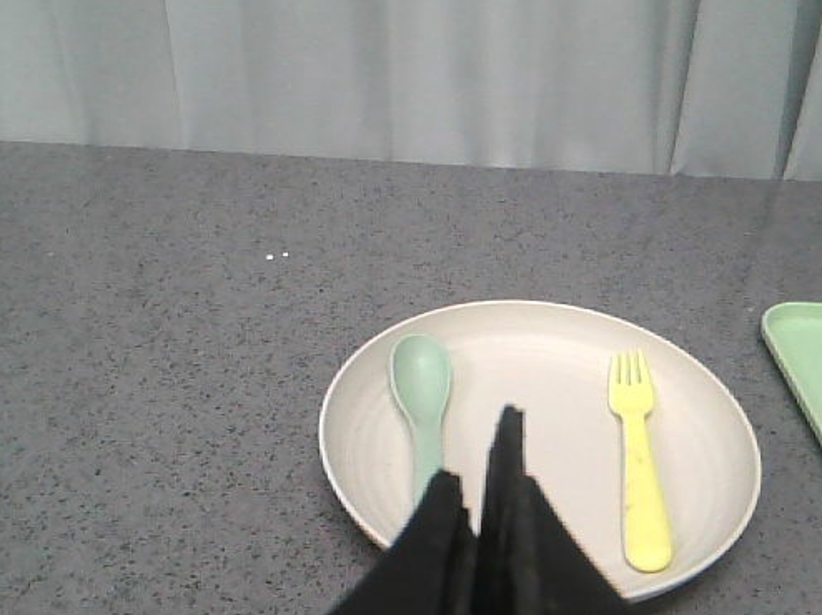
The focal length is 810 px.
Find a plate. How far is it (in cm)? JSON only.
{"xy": [529, 354], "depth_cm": 50.5}
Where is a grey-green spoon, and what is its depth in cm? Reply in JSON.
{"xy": [418, 354], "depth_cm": 47.2}
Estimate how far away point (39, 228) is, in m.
0.604
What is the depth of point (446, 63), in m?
0.702
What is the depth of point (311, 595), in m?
0.364
